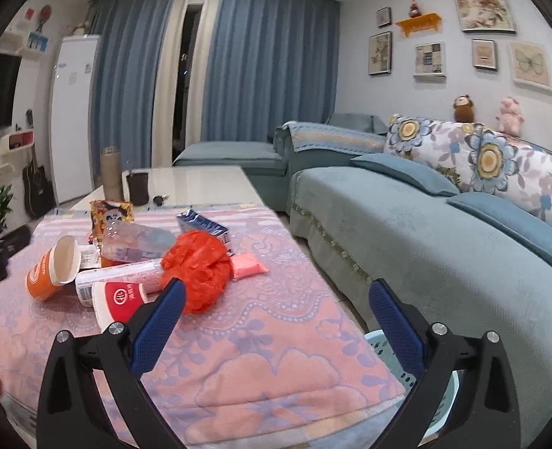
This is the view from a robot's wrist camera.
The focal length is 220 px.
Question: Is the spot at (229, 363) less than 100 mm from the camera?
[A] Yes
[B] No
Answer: [B] No

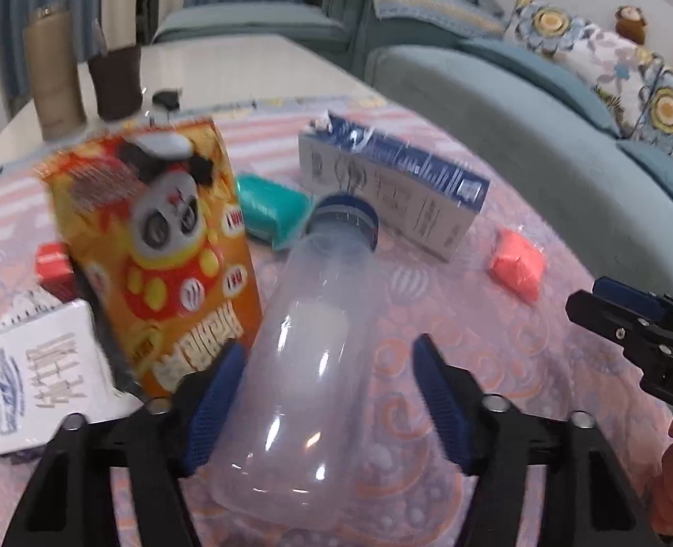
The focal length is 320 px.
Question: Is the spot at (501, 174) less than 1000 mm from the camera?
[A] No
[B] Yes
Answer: [B] Yes

